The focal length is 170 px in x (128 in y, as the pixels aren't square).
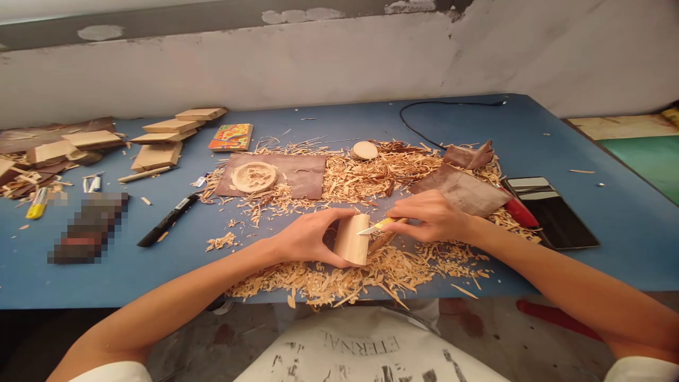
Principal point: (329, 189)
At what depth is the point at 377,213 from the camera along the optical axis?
312 mm

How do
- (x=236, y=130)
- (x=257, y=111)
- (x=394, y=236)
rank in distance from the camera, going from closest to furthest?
(x=394, y=236), (x=236, y=130), (x=257, y=111)

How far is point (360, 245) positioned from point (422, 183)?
0.719ft

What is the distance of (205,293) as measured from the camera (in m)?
0.223

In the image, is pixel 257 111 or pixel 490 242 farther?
pixel 257 111

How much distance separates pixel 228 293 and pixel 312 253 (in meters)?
0.158

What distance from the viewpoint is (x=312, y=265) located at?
0.896 ft

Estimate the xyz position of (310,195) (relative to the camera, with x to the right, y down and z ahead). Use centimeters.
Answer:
(-3.8, 1.7, 33.1)

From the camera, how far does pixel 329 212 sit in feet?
0.787

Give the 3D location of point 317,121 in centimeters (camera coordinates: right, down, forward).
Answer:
(-3.1, -24.5, 45.4)

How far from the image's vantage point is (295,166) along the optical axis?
364 millimetres

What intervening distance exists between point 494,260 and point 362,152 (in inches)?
13.07

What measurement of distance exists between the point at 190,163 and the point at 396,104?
580mm

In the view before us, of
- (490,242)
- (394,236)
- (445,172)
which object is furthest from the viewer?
(445,172)

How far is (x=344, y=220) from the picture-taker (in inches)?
11.35

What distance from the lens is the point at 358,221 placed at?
236mm

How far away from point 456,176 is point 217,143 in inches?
21.15

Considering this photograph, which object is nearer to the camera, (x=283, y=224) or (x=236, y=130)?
(x=283, y=224)

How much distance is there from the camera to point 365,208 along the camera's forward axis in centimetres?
31.7

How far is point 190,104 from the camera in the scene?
47.5 centimetres

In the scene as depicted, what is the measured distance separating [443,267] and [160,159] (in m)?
0.629

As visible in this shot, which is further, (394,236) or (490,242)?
(394,236)

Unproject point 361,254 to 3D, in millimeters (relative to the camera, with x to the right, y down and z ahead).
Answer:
(41, 108, 209)
